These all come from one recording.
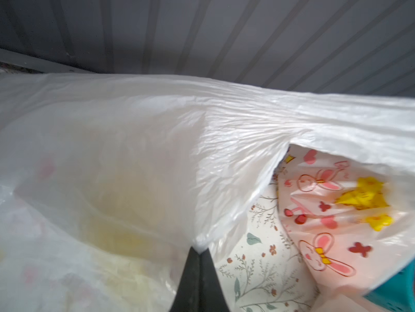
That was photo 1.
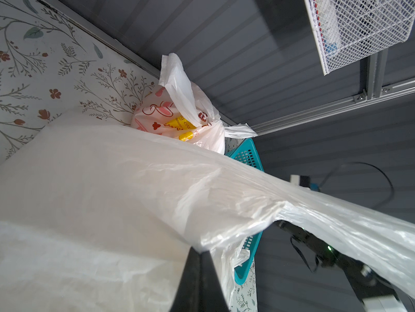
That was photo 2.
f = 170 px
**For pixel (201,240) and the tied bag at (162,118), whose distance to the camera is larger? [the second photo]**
the tied bag at (162,118)

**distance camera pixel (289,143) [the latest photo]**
76.1 cm

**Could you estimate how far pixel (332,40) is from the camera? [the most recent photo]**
28.4 cm

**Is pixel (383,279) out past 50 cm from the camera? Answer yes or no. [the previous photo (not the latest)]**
no

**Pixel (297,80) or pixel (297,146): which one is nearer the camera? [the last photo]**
pixel (297,80)

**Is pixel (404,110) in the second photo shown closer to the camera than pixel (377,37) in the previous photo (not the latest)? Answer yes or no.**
no

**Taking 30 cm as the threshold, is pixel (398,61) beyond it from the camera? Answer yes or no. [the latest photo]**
yes

